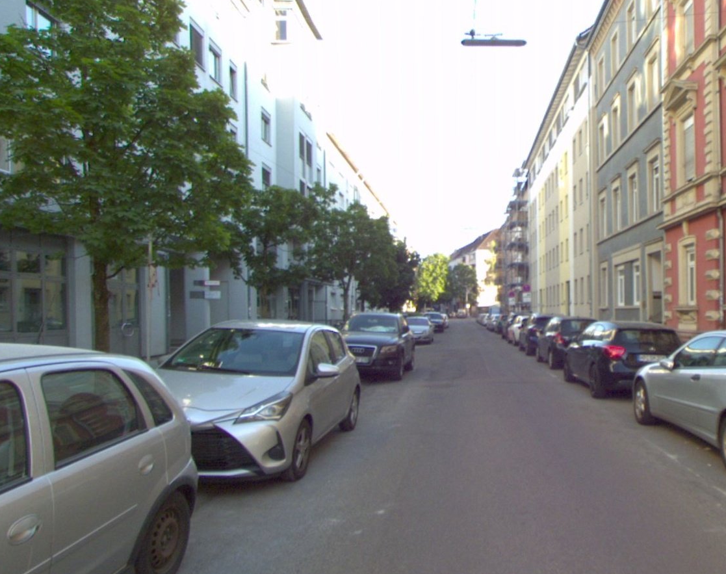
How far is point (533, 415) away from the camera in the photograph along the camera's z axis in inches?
354

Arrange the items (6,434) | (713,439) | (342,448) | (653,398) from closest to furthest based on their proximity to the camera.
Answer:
1. (6,434)
2. (713,439)
3. (653,398)
4. (342,448)

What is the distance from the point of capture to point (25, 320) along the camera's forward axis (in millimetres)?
15547

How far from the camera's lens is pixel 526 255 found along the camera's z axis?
2493 inches

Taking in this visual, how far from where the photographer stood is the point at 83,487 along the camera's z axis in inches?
123

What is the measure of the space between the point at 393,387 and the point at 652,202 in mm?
12374

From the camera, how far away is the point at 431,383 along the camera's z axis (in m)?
14.1

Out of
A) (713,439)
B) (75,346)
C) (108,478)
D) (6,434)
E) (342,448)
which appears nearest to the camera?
(6,434)

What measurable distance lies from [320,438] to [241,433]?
1.33 meters

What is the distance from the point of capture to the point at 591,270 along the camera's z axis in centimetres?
2858

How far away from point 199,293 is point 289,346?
19231 mm

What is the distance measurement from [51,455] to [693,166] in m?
17.4

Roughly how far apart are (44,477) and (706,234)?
1592cm

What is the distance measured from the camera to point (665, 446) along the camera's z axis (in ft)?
22.1

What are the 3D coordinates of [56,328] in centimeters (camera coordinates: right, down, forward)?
(-720, 108, 1651)

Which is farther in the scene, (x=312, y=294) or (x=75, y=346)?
(x=312, y=294)

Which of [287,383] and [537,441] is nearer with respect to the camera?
[287,383]

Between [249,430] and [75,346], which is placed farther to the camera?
[75,346]

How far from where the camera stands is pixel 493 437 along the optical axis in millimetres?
7622

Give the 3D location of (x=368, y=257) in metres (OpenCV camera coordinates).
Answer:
(0.71, -1.51, 32.08)

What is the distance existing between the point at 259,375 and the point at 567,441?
3921mm

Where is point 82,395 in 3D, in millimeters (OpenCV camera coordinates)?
(-1379, 570, 3400)

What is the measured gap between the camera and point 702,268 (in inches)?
580
